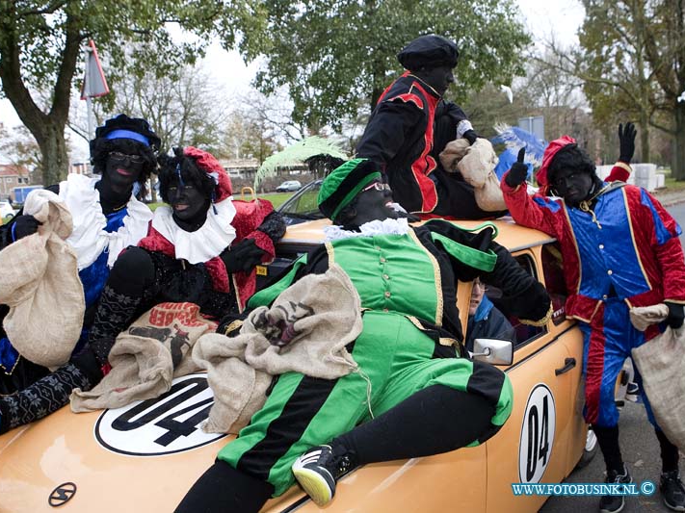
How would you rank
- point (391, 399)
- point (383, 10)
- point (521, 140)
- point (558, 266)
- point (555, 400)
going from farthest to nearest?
point (383, 10) → point (521, 140) → point (558, 266) → point (555, 400) → point (391, 399)

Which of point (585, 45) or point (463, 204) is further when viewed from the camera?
point (585, 45)

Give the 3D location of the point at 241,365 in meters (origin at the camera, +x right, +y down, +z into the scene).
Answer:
(-0.35, 0.38, 2.03)

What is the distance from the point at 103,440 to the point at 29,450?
291 millimetres

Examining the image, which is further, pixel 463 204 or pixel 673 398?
pixel 463 204

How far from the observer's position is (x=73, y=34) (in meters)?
9.09

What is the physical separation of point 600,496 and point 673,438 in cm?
49

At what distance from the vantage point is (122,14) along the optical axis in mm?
7851

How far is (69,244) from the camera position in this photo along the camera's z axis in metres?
2.61

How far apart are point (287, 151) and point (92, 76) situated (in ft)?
11.2

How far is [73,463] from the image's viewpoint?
192cm

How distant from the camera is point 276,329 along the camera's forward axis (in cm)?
202

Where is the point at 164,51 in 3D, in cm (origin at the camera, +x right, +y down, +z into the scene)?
(-321, -370, 1063)

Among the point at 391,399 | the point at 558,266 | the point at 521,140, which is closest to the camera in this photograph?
the point at 391,399

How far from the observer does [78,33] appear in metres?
8.97

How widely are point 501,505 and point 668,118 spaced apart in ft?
137

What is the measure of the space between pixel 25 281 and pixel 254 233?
0.99m

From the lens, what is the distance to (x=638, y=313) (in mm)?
2759

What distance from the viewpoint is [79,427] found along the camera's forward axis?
2160 mm

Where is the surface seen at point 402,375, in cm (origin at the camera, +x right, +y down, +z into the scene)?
(21, 41, 201)

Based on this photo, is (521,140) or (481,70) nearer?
(521,140)

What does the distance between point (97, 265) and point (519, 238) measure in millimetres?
2011

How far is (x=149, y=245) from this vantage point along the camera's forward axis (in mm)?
2707
